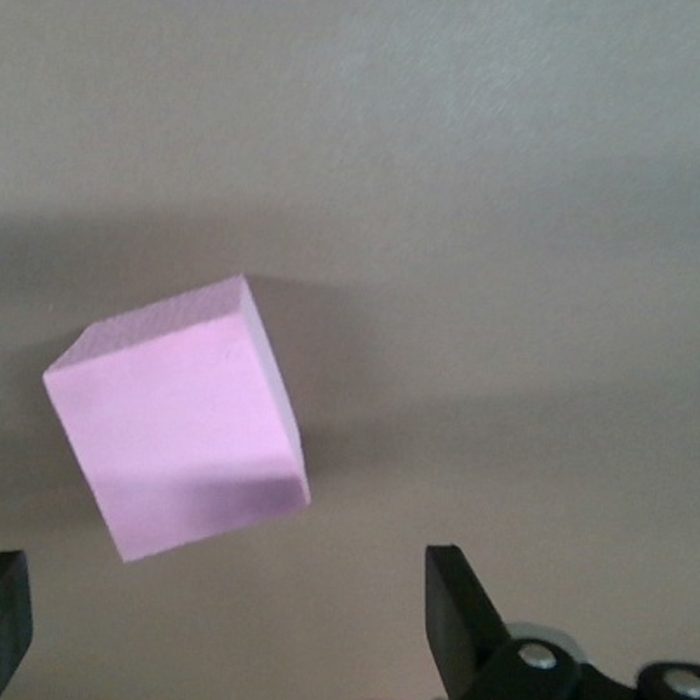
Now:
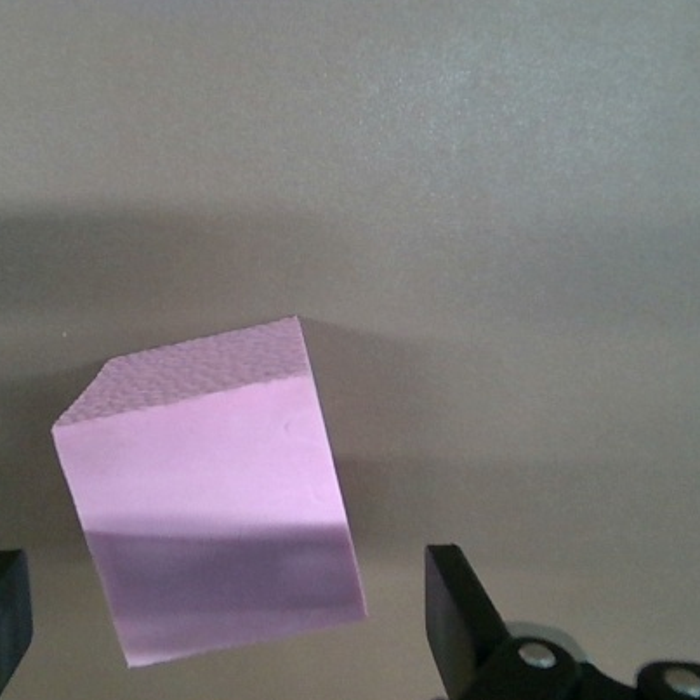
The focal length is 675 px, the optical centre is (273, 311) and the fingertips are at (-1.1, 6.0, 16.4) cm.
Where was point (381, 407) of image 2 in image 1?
[326, 348]
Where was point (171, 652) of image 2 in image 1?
[156, 546]
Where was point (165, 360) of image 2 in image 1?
[134, 318]
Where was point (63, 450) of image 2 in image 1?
[53, 391]
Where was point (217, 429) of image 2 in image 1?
[172, 364]
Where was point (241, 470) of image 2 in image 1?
[194, 396]
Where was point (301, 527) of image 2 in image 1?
[248, 439]
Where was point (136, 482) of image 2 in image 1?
[113, 412]
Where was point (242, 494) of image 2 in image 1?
[198, 415]
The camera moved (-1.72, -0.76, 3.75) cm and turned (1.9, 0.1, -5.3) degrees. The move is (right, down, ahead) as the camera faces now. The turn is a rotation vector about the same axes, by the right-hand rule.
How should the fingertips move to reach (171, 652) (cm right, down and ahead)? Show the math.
Match in image 1: (156, 546)
Lens distortion: small
With the camera's turn undone = (156, 546) rotated by (-1.9, -0.1, 5.3) degrees = (131, 559)
Disparity in y = 559 − 652 = -93 px
Pixels from centre = 559 − 311 = 248 px
Depth = (focal length × move down − pixels from centre × move ahead) ÷ disparity = (675 × (-0.76) − 248 × 3.75) ÷ (-93) = (-513 − 930) ÷ (-93) = -1443 ÷ (-93) = 15.5 cm
Right of the camera = (x − centre x) × depth ÷ focal length = (171 − 273) × 15.5 ÷ 675 = -2.3 cm
Down from the camera = (y − centre y) × depth ÷ focal length = (652 − 311) × 15.5 ÷ 675 = 7.8 cm
From the fingertips = (right, down, depth) − fingertips = (-2.3, 7.8, 15.5) − (-1.1, 6.0, 16.4) = (-1.2, 1.8, -0.9) cm
Would closing now pinch that exact spot? maybe
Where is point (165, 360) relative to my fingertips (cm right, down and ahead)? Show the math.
Match in image 1: (134, 318)
Lens distortion: small
With the camera's turn undone = (134, 318) rotated by (-1.9, -0.1, 5.3) degrees = (132, 327)
Disparity in x = 132 − 165 = -33 px
Pixels from centre = 132 − 273 = -141 px
Depth = (focal length × move right − pixels from centre × move ahead) ÷ disparity = (675 × (-1.72) − (-141) × 3.75) ÷ (-33) = (-1161 − (-528.75)) ÷ (-33) = -632.25 ÷ (-33) = 19.2 cm
Right of the camera = (x − centre x) × depth ÷ focal length = (165 − 273) × 19.2 ÷ 675 = -3.1 cm
Down from the camera = (y − centre y) × depth ÷ focal length = (360 − 311) × 19.2 ÷ 675 = 1.4 cm
From the fingertips = (right, down, depth) − fingertips = (-3.1, 1.4, 19.2) − (-1.1, 6.0, 16.4) = (-2.0, -4.6, 2.8) cm
Would closing now pinch that exact spot? no
